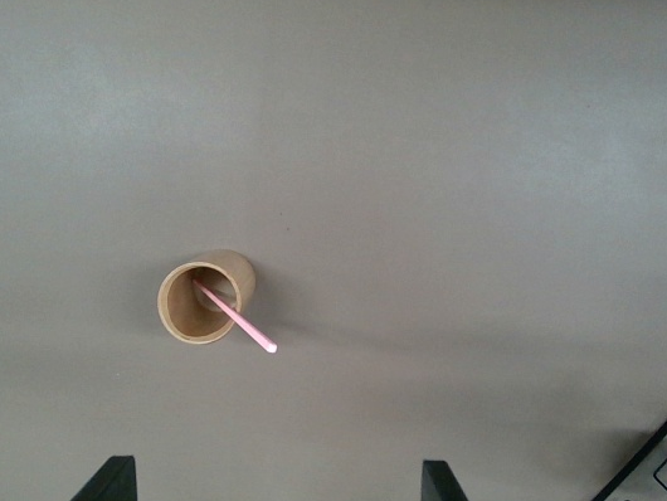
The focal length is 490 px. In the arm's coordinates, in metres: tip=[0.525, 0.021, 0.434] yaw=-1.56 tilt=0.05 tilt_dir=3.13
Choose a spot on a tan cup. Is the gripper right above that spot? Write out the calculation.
Tan cup: pixel (193, 319)
Going straight down, the gripper lands at: (303, 282)
Error right in the image ≈ -0.119 m
Error up in the image ≈ -0.030 m
Image right, in the arm's axes = (cos(yaw), sin(yaw)) = (cos(-1.56), sin(-1.56)) = (0.011, -1.000)
Image up, in the arm's axes = (-sin(yaw), cos(yaw)) = (1.000, 0.011)
Move = error right × image right + error up × image up = -0.119 × (0.011, -1.000) + (-0.030) × (1.000, 0.011) = (-0.031, 0.119) m
Target = tip + move = (0.525, 0.021) + (-0.031, 0.119) = (0.494, 0.140) m
Distance to move = √((-0.031)² + 0.119²) = 0.123 m
Lined up (within 0.02 m)? 0.123 ≥ 0.02, so no
